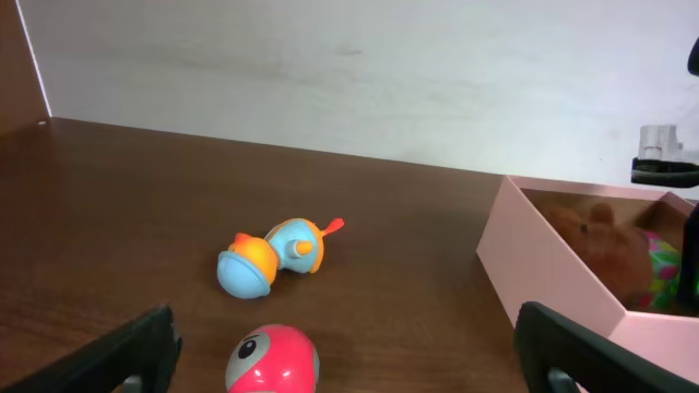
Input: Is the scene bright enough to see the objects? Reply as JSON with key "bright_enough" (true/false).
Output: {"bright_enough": true}
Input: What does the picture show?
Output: A gripper's dark fingers reach over a brown wooden surface with a blue and orange toy, a round pinkish-red toy with a cartoon eye, and a pink box holding a brown item and a colourful one.
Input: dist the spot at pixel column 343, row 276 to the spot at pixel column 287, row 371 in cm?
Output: 15.4
